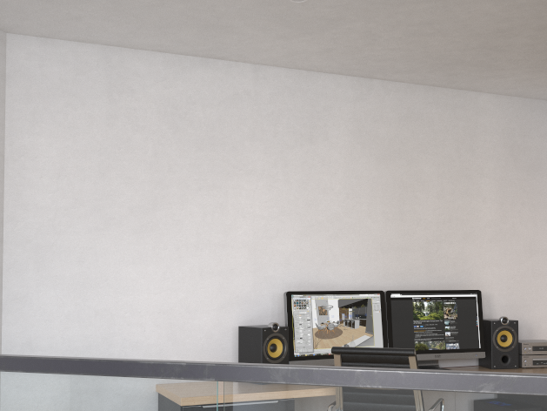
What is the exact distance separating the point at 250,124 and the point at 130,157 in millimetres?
772

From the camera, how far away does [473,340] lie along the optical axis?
5074 millimetres

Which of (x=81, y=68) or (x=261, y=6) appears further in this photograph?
(x=81, y=68)

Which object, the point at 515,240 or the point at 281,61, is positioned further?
the point at 515,240

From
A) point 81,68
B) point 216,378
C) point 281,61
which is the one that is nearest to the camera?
point 216,378

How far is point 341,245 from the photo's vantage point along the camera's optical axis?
16.4 feet

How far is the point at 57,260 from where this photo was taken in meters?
4.38

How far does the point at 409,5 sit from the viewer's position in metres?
3.83

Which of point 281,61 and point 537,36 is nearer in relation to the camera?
point 537,36

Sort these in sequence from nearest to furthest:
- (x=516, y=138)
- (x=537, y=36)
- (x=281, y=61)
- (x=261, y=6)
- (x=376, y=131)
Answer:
1. (x=261, y=6)
2. (x=537, y=36)
3. (x=281, y=61)
4. (x=376, y=131)
5. (x=516, y=138)

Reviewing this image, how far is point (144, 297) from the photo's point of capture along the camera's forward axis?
4521mm

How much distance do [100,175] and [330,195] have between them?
1445 millimetres

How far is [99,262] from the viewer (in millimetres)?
4452

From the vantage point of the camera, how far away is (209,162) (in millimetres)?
4735

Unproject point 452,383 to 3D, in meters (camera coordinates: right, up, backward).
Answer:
(0.46, -0.46, -1.93)

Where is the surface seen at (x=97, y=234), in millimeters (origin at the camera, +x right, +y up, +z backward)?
(-991, -168, -4466)

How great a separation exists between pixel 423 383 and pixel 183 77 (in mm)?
3163

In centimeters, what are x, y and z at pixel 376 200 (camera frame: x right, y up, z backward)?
(68, 3, -512)

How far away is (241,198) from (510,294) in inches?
83.6

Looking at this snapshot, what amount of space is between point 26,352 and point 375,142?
2.52 metres

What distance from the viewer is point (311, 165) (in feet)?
16.3

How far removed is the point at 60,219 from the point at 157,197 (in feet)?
1.84

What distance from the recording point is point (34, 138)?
14.4ft
